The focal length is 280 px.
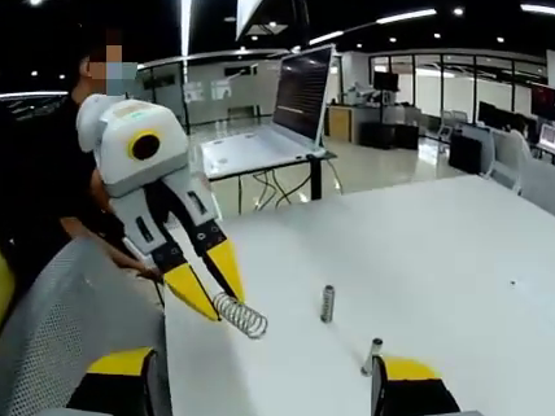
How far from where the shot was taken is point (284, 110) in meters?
0.756

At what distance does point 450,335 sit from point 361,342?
13.5 cm

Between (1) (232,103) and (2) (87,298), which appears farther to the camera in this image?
(1) (232,103)

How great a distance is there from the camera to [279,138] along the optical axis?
2.424 feet

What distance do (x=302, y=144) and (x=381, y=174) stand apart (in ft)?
9.851

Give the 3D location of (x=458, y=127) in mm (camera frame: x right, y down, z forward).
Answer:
(3263, -1532, 4045)

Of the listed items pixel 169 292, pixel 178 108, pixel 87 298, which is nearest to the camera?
pixel 87 298

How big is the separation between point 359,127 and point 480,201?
4313 millimetres

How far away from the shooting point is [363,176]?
3.271 meters

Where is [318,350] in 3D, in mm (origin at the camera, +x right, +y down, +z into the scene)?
(53, 172, 301)

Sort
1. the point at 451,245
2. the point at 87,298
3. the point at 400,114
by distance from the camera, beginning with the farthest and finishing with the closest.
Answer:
the point at 400,114
the point at 451,245
the point at 87,298

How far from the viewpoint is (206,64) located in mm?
5130

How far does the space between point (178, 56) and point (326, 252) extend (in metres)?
6.102

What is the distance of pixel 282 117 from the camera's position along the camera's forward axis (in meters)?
0.778

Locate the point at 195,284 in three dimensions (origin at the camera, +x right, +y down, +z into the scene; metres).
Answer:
(-0.057, 0.053, 0.181)

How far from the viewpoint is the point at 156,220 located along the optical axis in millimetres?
208

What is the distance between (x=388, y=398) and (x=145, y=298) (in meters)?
0.359

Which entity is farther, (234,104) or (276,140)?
(234,104)

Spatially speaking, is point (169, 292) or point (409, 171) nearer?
point (169, 292)

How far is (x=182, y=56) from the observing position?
5.024m

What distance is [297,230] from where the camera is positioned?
58.2 centimetres

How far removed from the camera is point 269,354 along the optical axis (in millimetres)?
299
